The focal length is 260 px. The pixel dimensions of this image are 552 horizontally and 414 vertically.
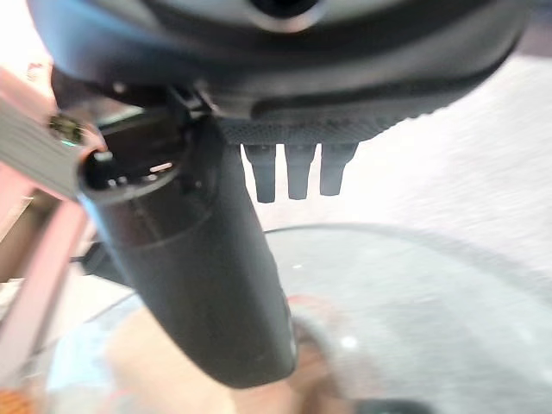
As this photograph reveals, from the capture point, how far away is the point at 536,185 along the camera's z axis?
0.430 metres

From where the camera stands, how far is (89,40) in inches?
1.71

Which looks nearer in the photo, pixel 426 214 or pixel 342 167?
pixel 342 167

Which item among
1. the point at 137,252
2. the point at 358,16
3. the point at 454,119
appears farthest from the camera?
the point at 454,119

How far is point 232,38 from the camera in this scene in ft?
0.143

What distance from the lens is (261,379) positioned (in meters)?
0.095

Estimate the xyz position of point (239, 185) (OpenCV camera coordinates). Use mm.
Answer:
(-9, -7, 68)

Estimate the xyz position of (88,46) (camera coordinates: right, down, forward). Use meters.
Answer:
(-0.032, -0.028, 0.044)

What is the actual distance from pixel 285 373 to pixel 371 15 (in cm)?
10.8

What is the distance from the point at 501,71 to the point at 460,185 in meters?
0.316

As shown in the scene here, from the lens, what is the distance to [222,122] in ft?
0.201

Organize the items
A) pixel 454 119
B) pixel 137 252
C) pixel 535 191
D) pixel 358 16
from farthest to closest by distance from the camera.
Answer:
pixel 454 119
pixel 535 191
pixel 137 252
pixel 358 16

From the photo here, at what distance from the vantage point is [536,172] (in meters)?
0.439

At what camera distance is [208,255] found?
0.216 ft

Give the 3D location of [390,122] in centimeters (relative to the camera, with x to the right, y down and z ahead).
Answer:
(2.7, -2.1, 6.1)

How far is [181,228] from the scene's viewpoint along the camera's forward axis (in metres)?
0.060

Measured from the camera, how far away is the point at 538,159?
44.7cm

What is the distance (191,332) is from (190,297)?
1.5cm

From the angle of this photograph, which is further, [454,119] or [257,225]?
[454,119]

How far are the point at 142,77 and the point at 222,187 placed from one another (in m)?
0.026

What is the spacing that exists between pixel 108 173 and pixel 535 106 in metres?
0.719

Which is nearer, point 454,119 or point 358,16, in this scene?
point 358,16

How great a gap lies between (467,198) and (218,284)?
1.863 ft
